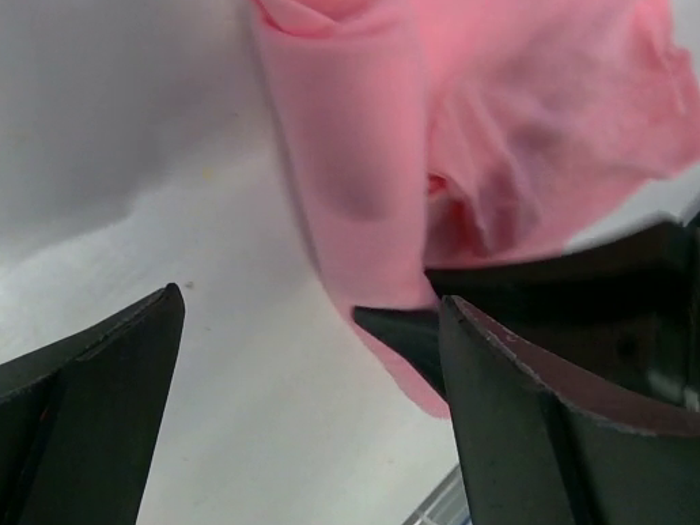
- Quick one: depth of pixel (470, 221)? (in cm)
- 26.5 cm
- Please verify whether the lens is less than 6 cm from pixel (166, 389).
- no
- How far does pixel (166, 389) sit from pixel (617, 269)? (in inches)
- 5.9 in
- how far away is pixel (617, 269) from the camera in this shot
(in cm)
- 18.3 cm
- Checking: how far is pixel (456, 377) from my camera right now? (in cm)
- 13.3 cm
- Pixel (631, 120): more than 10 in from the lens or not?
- yes
